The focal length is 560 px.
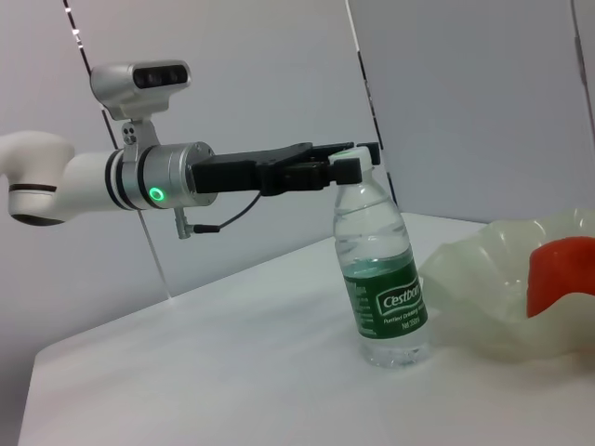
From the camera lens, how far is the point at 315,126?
0.90 meters

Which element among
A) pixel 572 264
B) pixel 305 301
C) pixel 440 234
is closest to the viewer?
pixel 572 264

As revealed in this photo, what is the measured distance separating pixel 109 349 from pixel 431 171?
0.51 meters

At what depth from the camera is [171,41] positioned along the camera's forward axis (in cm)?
81.6

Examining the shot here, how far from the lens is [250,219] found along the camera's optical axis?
2.915ft

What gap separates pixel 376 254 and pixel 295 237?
0.49m

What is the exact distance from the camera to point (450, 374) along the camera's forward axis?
0.42 m

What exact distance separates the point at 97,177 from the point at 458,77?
0.47 metres

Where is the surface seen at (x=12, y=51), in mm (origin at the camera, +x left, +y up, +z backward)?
(380, 226, -742)

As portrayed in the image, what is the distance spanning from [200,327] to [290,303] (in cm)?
11.3

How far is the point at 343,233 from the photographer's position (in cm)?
44.4

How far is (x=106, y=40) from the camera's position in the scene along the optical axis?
2.587 feet

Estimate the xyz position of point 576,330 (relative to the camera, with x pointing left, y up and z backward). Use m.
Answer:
(-0.183, -0.071, -0.382)

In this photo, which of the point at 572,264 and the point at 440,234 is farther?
the point at 440,234

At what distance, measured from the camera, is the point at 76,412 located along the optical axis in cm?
54.1

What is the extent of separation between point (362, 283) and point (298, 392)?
4.14 inches

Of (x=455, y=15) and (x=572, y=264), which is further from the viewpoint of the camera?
(x=455, y=15)

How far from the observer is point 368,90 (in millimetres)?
924

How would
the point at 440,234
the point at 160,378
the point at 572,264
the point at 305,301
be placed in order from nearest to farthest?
1. the point at 572,264
2. the point at 160,378
3. the point at 305,301
4. the point at 440,234

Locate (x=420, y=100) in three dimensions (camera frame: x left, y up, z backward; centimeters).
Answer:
(-16.7, 17.7, -80.9)

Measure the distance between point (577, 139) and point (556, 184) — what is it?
0.204 feet

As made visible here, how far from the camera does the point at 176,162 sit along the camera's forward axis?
1.516 ft

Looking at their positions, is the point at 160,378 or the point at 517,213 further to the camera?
the point at 517,213
